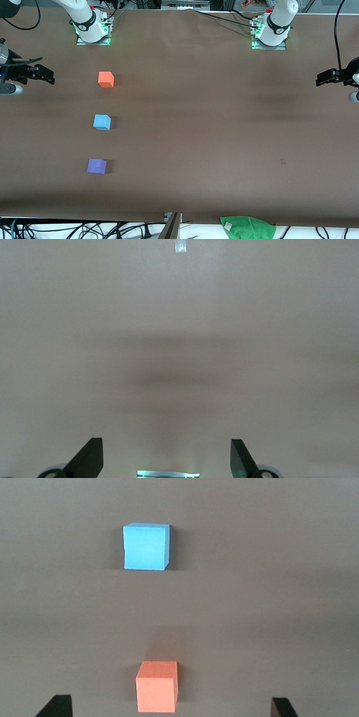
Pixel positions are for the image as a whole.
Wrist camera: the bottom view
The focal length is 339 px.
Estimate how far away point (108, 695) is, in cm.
60.6
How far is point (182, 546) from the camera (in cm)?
53.5
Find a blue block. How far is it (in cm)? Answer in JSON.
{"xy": [147, 547], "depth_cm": 46.8}
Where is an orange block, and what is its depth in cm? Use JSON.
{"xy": [155, 687], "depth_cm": 53.3}
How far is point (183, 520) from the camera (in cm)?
52.5
